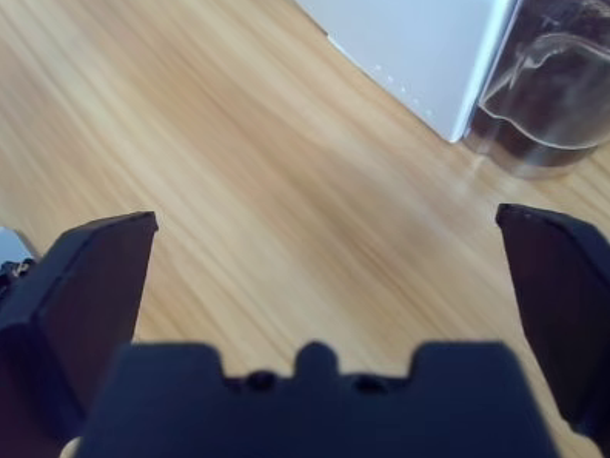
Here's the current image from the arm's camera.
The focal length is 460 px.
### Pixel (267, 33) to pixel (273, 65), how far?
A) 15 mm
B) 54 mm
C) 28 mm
C

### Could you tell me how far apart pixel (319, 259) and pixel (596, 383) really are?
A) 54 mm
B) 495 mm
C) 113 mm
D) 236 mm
D

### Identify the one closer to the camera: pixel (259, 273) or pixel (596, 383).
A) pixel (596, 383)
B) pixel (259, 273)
A

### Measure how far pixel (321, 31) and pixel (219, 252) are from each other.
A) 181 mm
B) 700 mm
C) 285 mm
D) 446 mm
A

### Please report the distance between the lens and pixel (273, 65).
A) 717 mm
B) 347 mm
B

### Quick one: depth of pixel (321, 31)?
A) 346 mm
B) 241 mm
A

